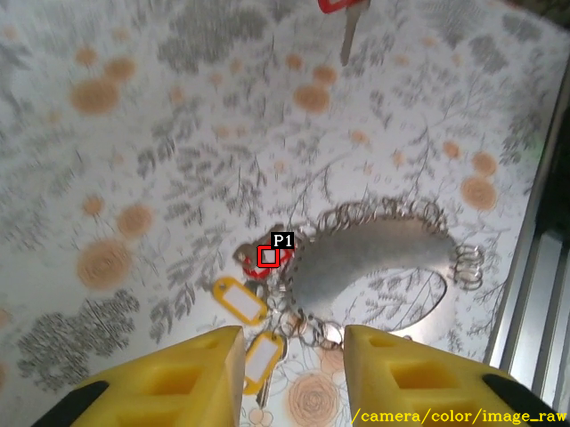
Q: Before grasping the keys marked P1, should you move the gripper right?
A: No.
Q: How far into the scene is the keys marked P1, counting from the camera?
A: 11.8 inches.
